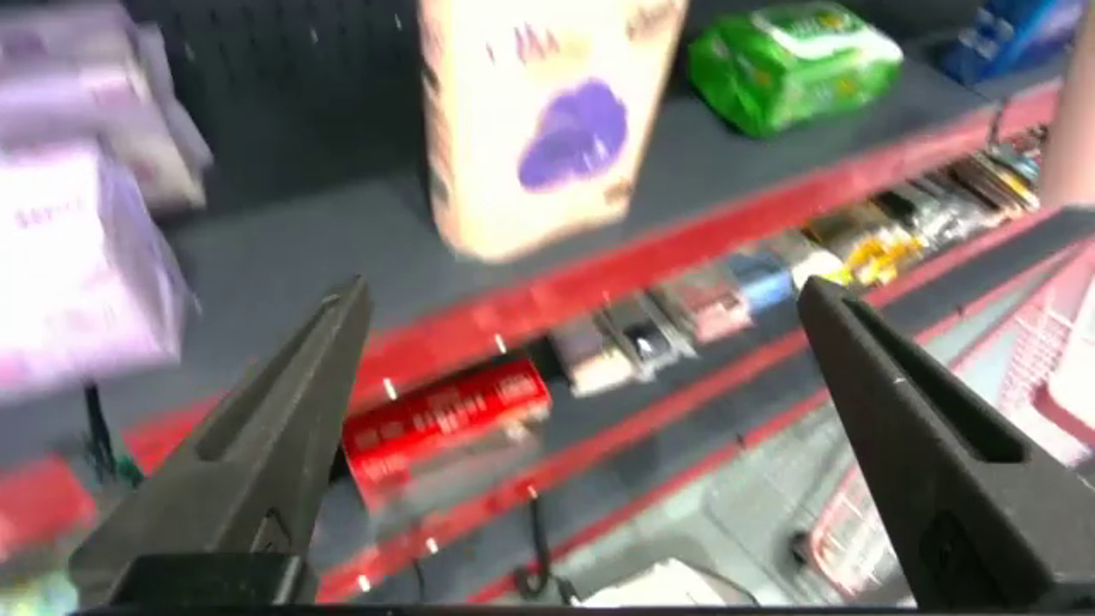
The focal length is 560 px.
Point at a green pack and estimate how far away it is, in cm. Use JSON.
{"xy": [793, 62], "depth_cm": 49.4}
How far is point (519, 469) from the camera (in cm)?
70.6
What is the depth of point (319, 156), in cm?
43.3
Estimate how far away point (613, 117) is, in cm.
36.5
